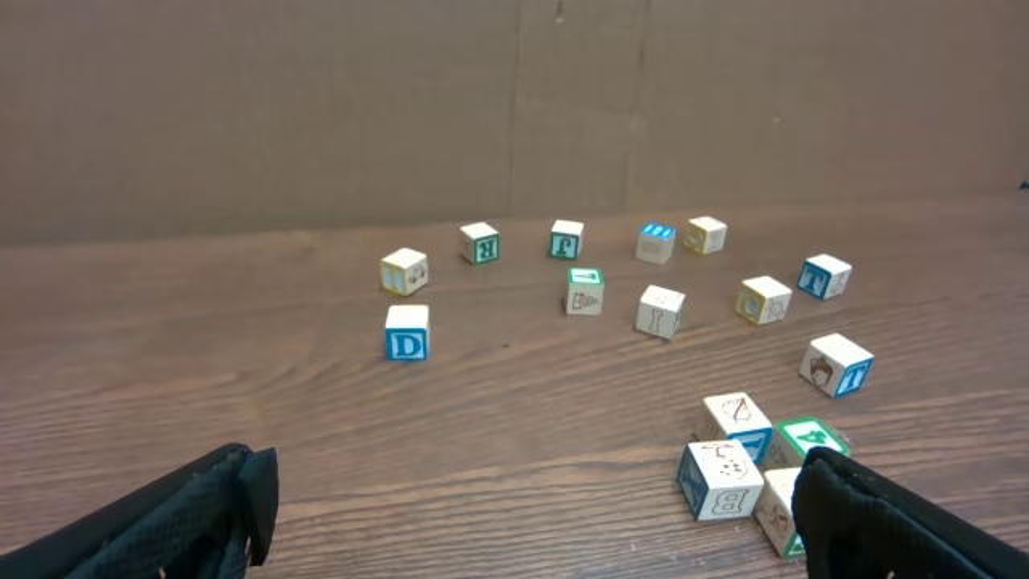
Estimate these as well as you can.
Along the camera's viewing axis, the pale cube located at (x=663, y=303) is 0.418 meters out.
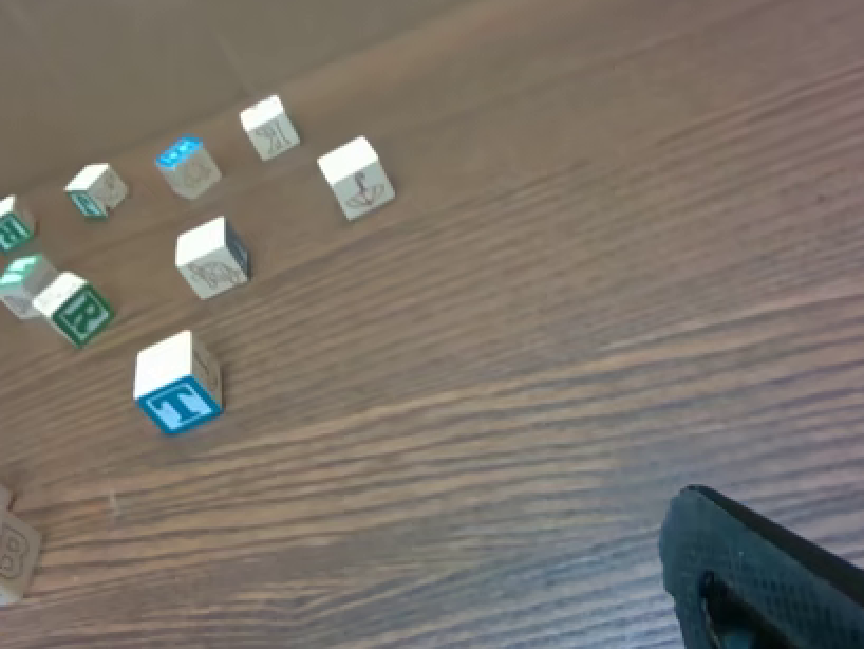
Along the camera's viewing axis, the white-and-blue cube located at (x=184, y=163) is 0.474 meters out.
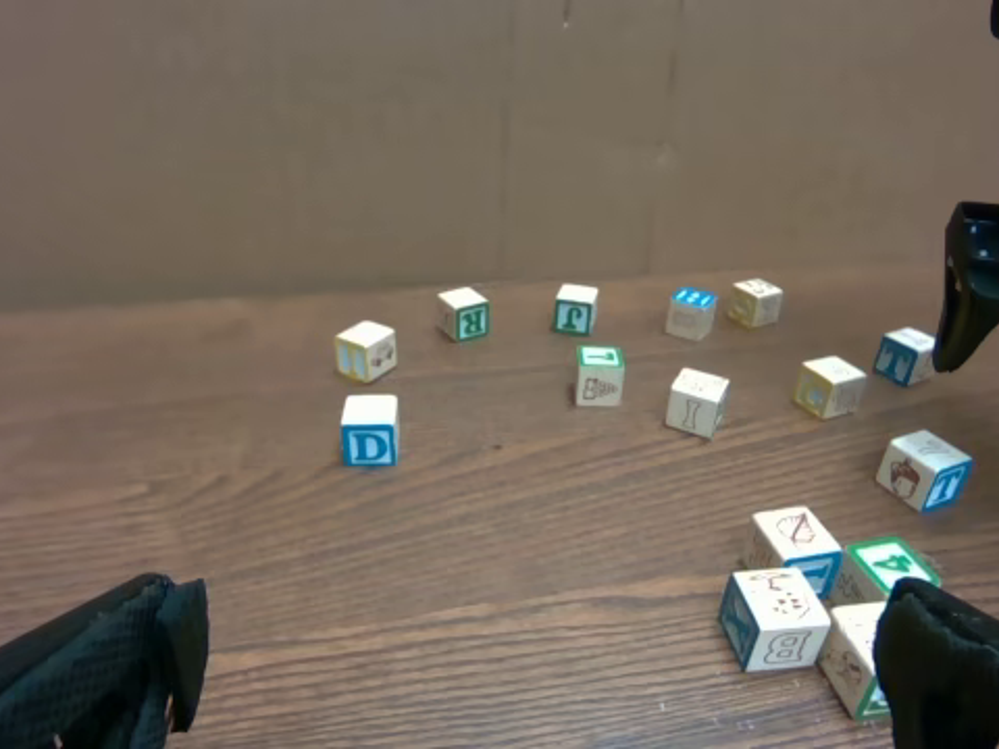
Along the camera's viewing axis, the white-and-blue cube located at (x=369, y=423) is 0.376 meters out.
